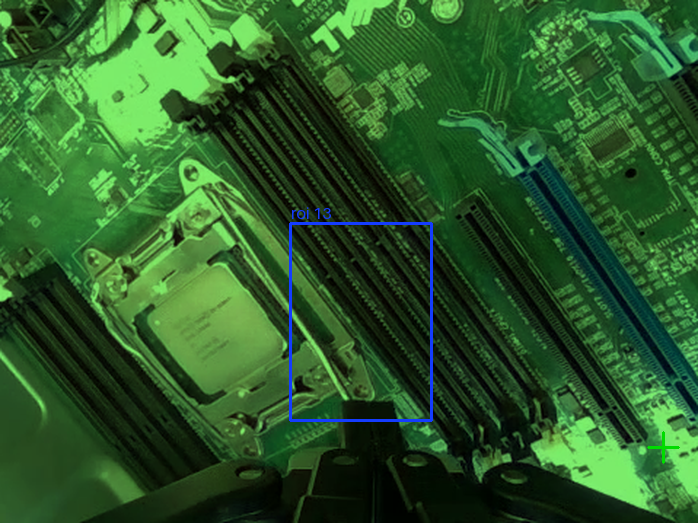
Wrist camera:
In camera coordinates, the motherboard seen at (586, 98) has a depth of 15.6 centimetres.
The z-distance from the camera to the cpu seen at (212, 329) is 20.0 centimetres.
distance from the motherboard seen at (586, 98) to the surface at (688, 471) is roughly 12.3 centimetres
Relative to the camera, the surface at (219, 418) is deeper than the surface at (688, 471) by 3.1 centimetres.
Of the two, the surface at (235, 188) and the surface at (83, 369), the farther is the surface at (83, 369).
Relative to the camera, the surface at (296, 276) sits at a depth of 19.2 centimetres.
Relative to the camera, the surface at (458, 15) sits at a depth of 15.5 centimetres.
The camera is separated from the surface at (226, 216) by 18.8 centimetres.
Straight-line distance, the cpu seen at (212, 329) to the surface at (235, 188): 5.1 centimetres.
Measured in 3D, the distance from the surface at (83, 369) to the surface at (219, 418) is 6.1 centimetres.
